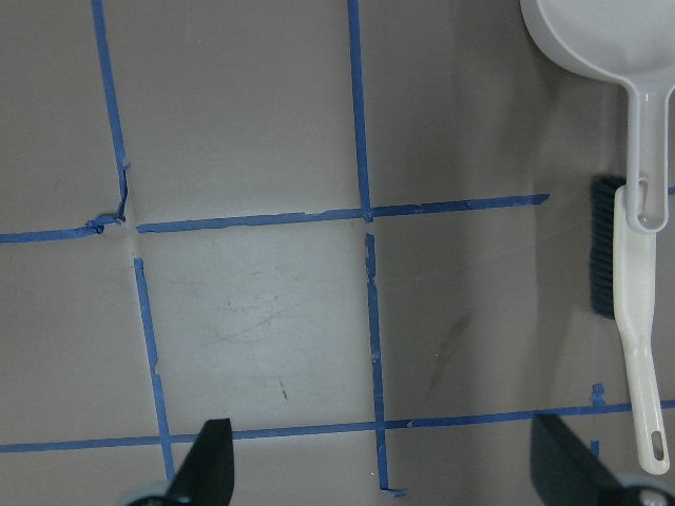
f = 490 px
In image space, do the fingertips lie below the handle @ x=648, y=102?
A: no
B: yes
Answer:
B
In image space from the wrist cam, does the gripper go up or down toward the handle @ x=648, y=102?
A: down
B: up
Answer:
B
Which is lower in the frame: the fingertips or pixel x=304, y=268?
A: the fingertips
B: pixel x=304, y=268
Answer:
A
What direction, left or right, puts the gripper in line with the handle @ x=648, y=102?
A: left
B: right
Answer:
B
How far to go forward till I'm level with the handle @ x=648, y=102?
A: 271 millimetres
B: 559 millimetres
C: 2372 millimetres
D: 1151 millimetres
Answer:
A
